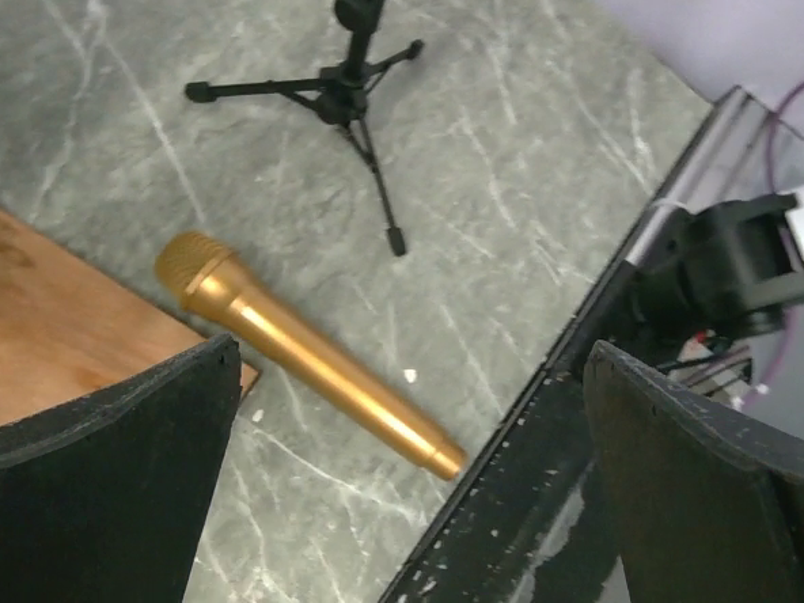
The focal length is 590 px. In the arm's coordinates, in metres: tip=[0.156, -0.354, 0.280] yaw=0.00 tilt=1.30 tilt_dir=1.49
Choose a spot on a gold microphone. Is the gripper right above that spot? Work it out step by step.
Gold microphone: at (304, 356)
Where the gripper would land: (303, 457)
Gap right in the image: about -0.008 m
Gap up in the image: about 0.058 m
Image right, in the arm's axes = (cos(yaw), sin(yaw)) = (cos(0.00), sin(0.00)) = (1.000, 0.000)
Image up, in the arm's axes = (-sin(yaw), cos(yaw)) = (0.000, 1.000)
Move = gap right * image right + gap up * image up = -0.008 * (1.000, 0.000) + 0.058 * (0.000, 1.000) = (-0.008, 0.058) m
Target = tip + move = (0.156, -0.354) + (-0.008, 0.058) = (0.148, -0.296) m
Length of the move = sqrt((-0.008)^2 + 0.058^2) = 0.059 m
Lined up (within 0.02 m)? 0.059 >= 0.02, so no
